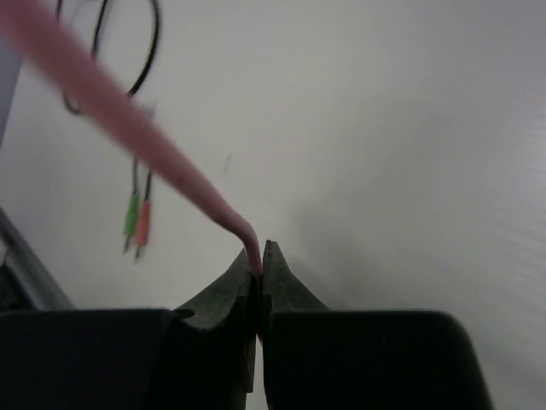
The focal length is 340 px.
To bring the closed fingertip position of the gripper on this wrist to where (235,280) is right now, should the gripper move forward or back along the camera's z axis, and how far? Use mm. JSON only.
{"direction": "back", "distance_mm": 50}

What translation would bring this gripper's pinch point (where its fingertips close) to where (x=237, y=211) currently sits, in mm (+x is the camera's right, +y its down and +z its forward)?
(-18, -17, 61)

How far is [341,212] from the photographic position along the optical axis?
0.170 m

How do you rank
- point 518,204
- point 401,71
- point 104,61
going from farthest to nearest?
point 104,61, point 401,71, point 518,204

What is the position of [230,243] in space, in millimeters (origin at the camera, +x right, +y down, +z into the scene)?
(-27, 22, 211)

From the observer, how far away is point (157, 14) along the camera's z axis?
10.96 inches

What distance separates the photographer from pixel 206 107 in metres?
0.234

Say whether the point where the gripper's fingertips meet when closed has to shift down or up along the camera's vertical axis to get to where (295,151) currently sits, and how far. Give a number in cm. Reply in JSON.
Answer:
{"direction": "up", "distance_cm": 5.0}

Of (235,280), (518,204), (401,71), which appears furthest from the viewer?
(401,71)

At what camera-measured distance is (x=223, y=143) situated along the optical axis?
0.222 m

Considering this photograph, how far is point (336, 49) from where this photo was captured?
0.588 ft

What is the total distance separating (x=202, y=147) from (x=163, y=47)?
0.103 m

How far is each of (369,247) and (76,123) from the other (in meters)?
0.330

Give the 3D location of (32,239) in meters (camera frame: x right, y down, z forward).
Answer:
(-0.278, 0.037, 0.382)

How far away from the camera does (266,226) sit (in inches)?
7.71

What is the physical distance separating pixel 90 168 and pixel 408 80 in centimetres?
29.0

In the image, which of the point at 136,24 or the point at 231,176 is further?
the point at 136,24

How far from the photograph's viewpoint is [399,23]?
0.526 ft

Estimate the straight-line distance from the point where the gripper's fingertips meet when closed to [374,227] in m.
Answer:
0.054

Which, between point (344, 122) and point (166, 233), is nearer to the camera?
point (344, 122)

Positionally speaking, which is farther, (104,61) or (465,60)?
(104,61)

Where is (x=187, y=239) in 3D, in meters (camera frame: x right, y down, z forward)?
(-0.061, 0.022, 0.234)

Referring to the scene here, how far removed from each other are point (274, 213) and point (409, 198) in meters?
0.075

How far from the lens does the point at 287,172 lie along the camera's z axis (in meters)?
0.191

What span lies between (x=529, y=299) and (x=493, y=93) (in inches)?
3.20

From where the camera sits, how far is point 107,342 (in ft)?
0.104

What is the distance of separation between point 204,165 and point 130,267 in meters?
0.110
